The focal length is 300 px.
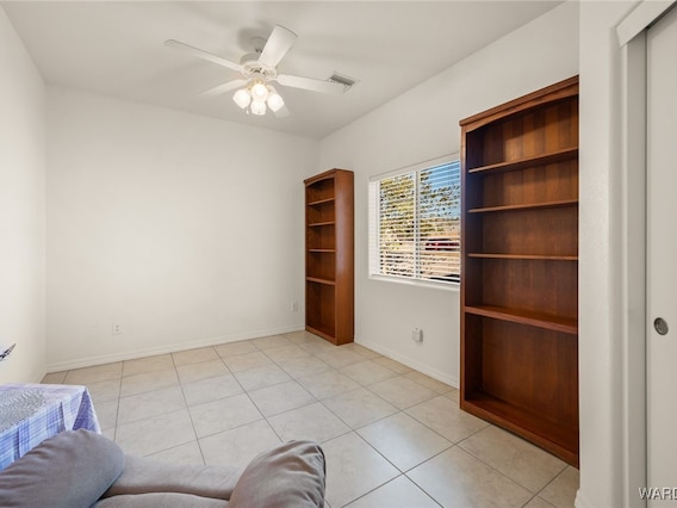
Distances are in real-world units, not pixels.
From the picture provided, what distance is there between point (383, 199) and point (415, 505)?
2.84 m

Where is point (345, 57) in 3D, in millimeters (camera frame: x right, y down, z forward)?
(48, -1697, 2634)

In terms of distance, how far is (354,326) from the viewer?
13.1ft

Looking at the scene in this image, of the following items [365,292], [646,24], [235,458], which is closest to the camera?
[646,24]

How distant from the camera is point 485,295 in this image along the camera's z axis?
2530 mm

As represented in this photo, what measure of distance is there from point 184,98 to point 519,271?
369cm

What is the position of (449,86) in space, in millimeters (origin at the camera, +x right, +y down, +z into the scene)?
(998, -1518, 2805)

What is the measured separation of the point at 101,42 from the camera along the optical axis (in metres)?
2.34

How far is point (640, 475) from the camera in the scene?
1.35 metres

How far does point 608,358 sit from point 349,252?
9.17 feet

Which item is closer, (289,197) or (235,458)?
(235,458)

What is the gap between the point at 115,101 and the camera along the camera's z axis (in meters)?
3.22

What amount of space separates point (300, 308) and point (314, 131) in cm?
259

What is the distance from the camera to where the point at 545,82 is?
2206 millimetres

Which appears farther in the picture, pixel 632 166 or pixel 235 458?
pixel 235 458

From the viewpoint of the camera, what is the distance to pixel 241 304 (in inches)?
160

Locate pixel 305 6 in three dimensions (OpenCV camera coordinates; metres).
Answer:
(-0.23, -1.68, 2.05)

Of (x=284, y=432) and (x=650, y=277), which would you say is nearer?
(x=650, y=277)

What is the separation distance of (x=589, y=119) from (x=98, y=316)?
170 inches

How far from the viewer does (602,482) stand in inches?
54.9

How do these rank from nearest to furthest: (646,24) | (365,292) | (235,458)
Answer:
(646,24) → (235,458) → (365,292)

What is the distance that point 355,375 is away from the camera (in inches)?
119

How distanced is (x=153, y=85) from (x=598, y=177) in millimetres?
3685
